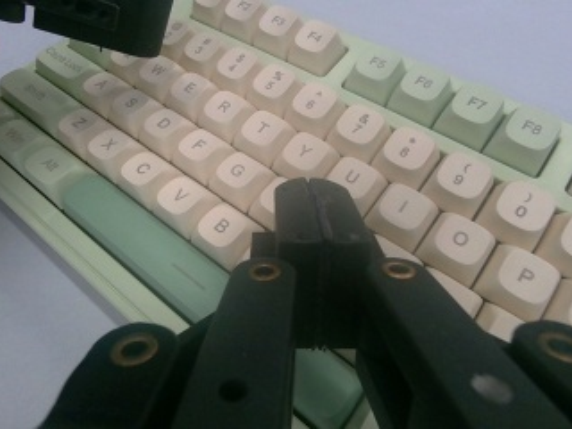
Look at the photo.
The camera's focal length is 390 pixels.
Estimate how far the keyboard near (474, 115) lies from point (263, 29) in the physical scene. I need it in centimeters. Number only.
8.9
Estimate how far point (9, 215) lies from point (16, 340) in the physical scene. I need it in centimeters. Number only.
5.6
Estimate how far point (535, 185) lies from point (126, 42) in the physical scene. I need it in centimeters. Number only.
14.1
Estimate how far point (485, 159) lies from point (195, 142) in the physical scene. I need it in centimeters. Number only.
10.0
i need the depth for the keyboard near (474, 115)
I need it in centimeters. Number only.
13.0
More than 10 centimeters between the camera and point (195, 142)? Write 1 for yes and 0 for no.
1
